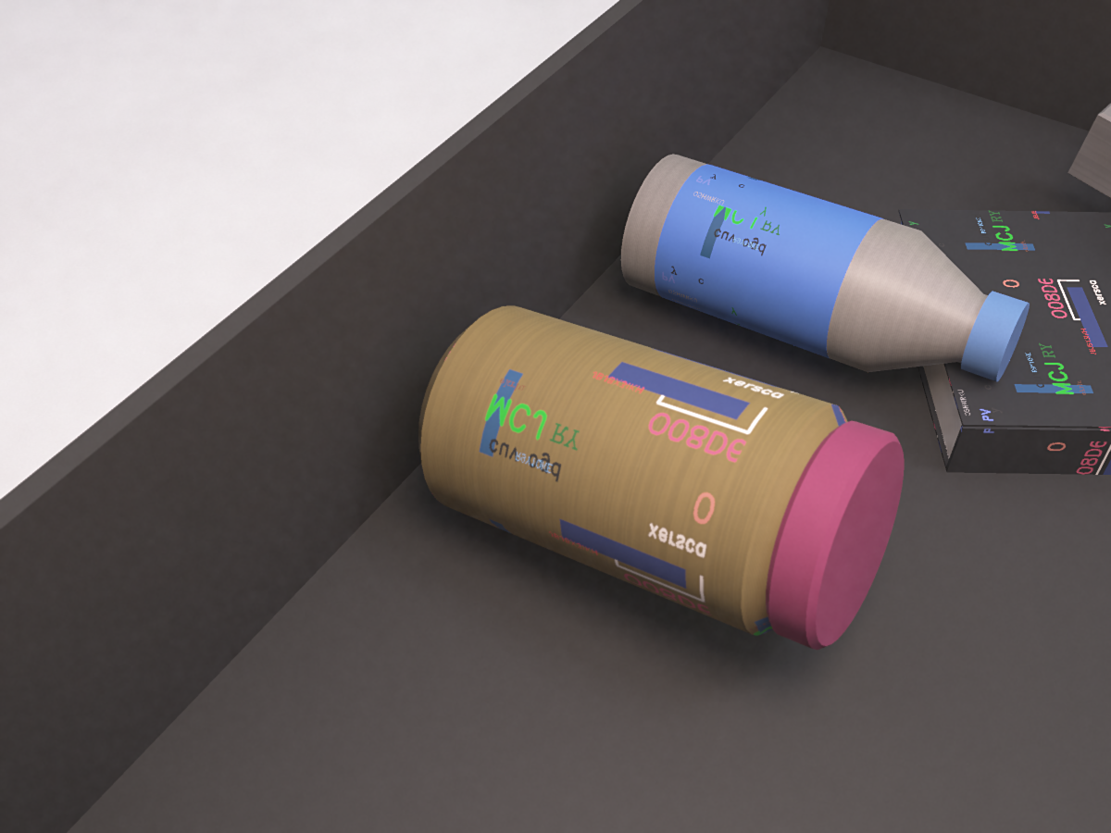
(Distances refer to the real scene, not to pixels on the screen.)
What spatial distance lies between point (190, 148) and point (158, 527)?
31.1cm

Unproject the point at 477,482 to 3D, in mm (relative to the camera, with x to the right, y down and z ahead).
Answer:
(-24, 20, 380)

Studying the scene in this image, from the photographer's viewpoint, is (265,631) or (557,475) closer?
(557,475)

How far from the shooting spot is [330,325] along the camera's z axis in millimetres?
363

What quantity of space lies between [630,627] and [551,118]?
177 mm

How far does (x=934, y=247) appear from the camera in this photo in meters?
0.445

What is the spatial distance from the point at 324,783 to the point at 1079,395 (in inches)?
11.57

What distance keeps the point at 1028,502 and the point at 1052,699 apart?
8.1 centimetres

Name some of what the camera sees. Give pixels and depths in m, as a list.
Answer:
- jar (663,472): 0.344 m

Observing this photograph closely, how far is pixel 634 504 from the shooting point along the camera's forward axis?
0.348m

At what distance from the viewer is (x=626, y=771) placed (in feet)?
1.208

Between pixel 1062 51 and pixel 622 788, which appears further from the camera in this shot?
pixel 1062 51

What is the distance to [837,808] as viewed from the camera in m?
0.361

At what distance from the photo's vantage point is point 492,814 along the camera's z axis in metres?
0.358

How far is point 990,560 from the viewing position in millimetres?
424

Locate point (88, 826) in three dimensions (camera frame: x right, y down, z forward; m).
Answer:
(-0.135, 0.118, 0.354)

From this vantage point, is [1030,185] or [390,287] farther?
[1030,185]

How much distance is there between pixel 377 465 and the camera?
0.423 meters
